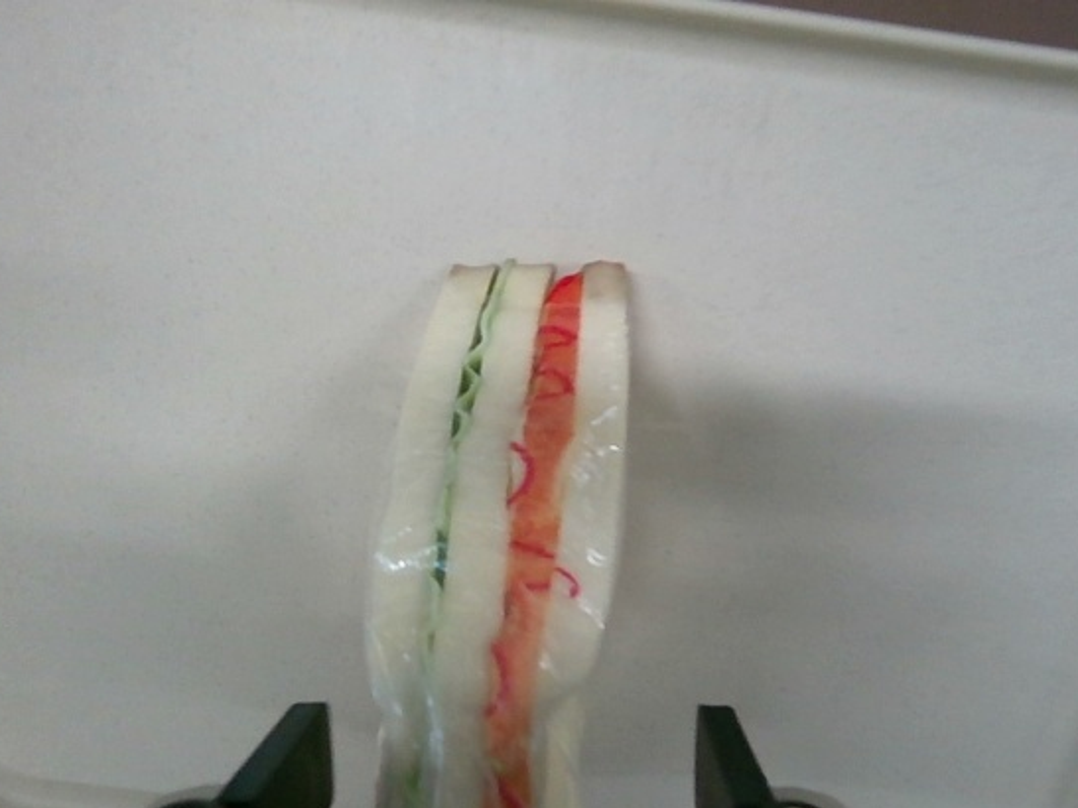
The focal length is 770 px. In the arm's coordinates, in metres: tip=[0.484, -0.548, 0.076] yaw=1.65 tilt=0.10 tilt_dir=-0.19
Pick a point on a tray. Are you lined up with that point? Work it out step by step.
Tray: pixel (909, 247)
Where the gripper would land: (518, 728)
Offset right in the image ≈ 0.099 m
Offset up in the image ≈ 0.100 m
Image right, in the arm's axes = (cos(yaw), sin(yaw)) = (cos(1.65), sin(1.65)) = (-0.079, 0.997)
Image up, in the arm's axes = (-sin(yaw), cos(yaw)) = (-0.997, -0.079)
Move = offset right × image right + offset up × image up = 0.099 × (-0.079, 0.997) + 0.100 × (-0.997, -0.079) = (-0.108, 0.091) m
Target = tip + move = (0.484, -0.548) + (-0.108, 0.091) = (0.376, -0.457) m
Distance to move = √((-0.108)² + 0.091²) = 0.141 m
Lined up (within 0.02 m)? 0.141 ≥ 0.02, so no
